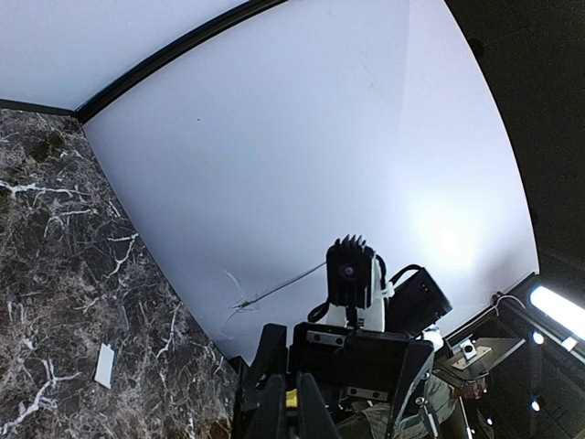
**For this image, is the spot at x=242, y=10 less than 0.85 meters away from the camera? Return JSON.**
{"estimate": true}

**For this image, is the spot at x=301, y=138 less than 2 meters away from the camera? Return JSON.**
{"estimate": true}

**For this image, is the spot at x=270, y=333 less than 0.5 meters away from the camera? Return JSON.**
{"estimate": true}

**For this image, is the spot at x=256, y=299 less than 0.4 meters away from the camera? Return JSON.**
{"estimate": false}

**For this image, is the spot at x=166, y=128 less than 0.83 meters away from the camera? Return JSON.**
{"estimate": true}

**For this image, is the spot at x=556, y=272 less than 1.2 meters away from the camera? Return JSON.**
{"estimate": false}

